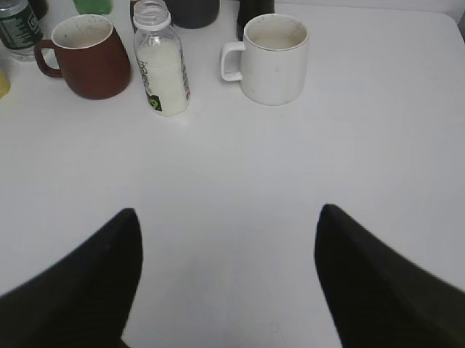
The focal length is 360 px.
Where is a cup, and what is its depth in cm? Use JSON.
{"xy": [272, 75], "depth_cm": 44.1}
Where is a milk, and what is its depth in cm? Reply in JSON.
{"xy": [162, 67], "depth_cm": 40.3}
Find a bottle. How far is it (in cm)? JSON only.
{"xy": [157, 43], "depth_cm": 38.7}
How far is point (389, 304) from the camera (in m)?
0.073
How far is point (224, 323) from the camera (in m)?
0.314
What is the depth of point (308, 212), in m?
0.378
